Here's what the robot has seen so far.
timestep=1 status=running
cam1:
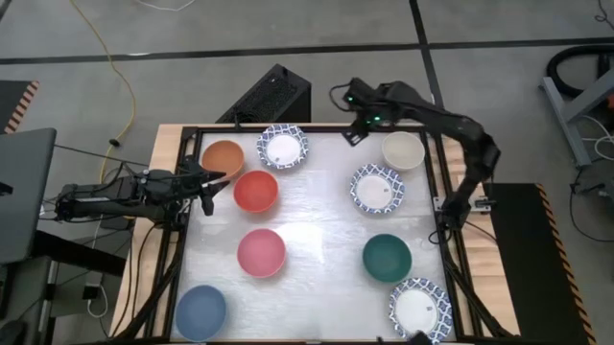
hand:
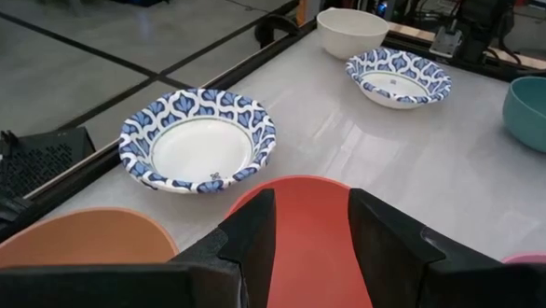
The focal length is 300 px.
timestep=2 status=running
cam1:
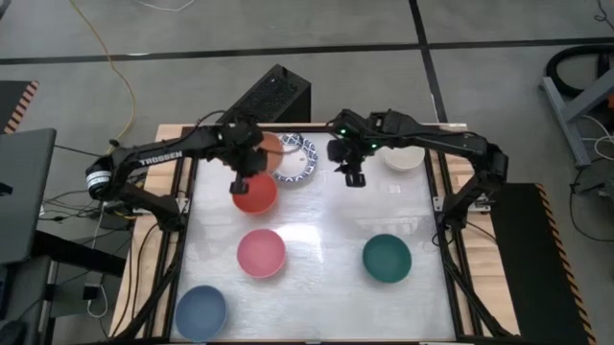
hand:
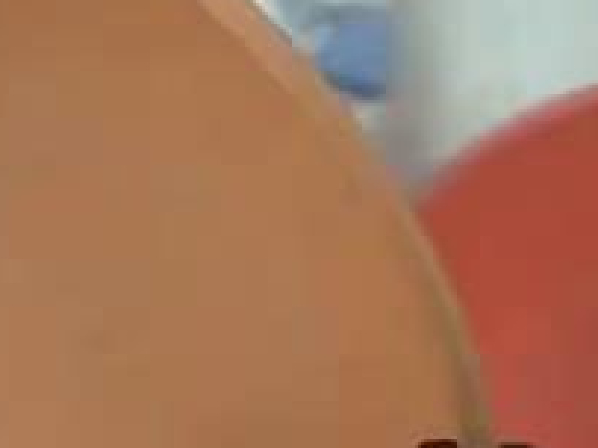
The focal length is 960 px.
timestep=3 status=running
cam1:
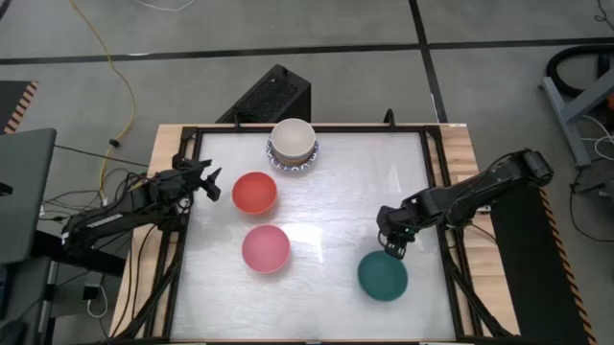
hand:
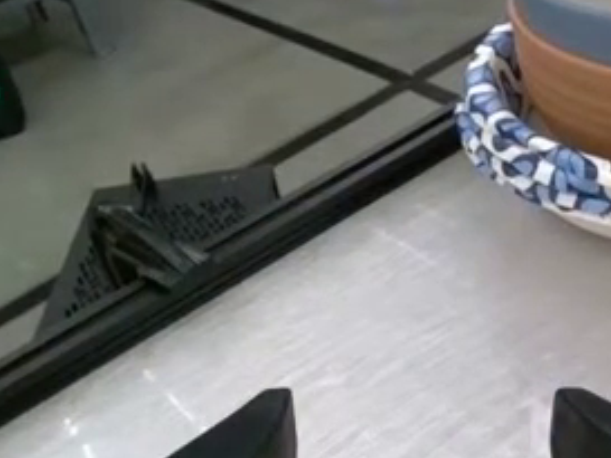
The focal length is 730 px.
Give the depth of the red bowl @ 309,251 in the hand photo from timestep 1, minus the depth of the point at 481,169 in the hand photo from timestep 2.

0.10 metres.

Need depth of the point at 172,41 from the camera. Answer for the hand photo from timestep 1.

2.30 metres.

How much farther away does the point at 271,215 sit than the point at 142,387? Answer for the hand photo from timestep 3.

0.06 metres.

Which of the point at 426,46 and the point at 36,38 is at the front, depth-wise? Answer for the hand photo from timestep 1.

The point at 426,46.

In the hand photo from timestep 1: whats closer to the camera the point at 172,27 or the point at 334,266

The point at 334,266.

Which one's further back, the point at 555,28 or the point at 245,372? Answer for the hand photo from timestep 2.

The point at 555,28.

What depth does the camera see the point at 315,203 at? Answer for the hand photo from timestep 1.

0.29 metres.

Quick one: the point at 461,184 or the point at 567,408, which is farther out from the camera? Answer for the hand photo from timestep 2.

The point at 567,408.

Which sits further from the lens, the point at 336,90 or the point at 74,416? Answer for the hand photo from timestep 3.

The point at 336,90.

